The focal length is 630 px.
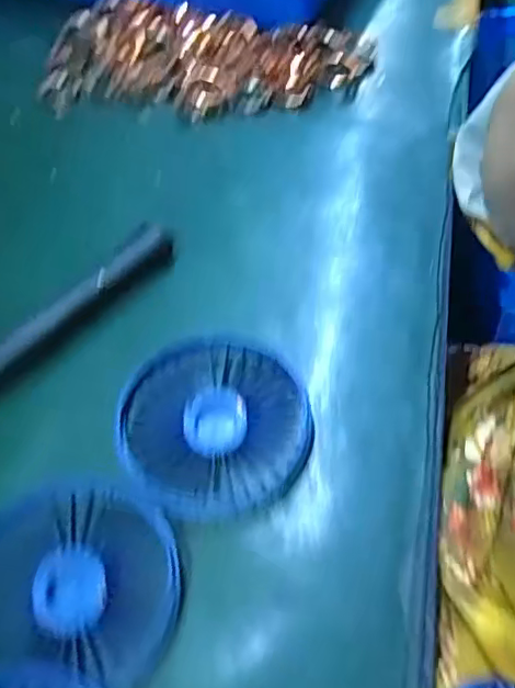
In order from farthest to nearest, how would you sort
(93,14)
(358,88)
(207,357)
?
(93,14)
(358,88)
(207,357)

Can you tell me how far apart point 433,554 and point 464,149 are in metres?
0.185

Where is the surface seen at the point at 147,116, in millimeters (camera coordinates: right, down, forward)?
(-67, -145, 423)

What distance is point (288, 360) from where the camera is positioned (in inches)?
12.56

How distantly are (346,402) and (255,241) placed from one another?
0.113m

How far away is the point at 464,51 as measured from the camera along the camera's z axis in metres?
0.422

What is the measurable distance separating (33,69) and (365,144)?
9.92 inches

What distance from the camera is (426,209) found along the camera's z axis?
357 millimetres

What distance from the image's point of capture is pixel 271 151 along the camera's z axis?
395 millimetres

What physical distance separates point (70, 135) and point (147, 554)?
0.272 metres

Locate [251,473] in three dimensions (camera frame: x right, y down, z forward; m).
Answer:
(-0.001, 0.060, 0.296)

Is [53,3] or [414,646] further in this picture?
[53,3]

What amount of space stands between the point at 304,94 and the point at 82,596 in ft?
1.026

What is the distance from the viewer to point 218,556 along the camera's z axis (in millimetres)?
281

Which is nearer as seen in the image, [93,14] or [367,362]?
[367,362]

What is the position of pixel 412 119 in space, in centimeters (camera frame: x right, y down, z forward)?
(10.0, -14.2, 39.3)

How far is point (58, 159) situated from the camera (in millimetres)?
420

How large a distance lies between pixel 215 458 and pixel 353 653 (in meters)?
0.103

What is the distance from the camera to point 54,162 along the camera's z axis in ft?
1.379

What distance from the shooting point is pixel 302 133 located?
40.0 cm

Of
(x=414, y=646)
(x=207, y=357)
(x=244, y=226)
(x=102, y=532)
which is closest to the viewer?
(x=414, y=646)

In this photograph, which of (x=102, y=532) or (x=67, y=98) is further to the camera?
(x=67, y=98)

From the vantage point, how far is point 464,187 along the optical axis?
284 mm
